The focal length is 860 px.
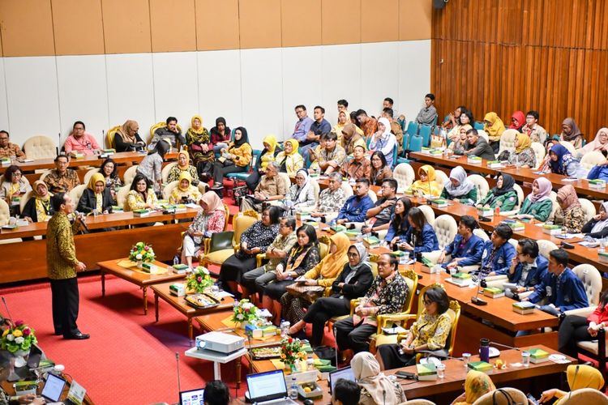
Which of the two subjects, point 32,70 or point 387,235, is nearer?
point 387,235

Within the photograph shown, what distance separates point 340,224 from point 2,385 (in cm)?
485

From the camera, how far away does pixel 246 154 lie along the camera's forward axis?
46.0 ft

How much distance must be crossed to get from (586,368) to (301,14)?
466 inches

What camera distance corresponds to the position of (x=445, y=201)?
1066cm

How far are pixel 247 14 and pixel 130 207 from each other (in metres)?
5.96

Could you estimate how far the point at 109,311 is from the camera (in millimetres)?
9359

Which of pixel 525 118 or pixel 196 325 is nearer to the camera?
pixel 196 325

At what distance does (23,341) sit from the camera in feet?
21.0

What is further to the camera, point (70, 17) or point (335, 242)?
point (70, 17)

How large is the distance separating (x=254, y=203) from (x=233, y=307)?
388 centimetres

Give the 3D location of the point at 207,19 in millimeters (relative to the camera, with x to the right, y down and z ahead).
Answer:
(-1752, -3306, 15547)

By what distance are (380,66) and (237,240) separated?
820 cm

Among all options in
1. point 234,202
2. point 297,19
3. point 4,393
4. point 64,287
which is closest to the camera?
point 4,393

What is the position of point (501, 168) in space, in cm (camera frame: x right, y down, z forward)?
(279, -48, 1216)

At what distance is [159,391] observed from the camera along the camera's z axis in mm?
7215

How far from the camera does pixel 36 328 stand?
884cm

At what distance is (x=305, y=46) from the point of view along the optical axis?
649 inches

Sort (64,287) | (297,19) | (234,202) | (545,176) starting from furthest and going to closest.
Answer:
1. (297,19)
2. (234,202)
3. (545,176)
4. (64,287)

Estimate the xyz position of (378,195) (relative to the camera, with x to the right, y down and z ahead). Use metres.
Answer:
(0.95, -0.09, 10.97)

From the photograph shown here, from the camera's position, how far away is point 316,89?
16.8 m

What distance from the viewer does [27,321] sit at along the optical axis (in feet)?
29.7

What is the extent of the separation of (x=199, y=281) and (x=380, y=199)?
2.97 m
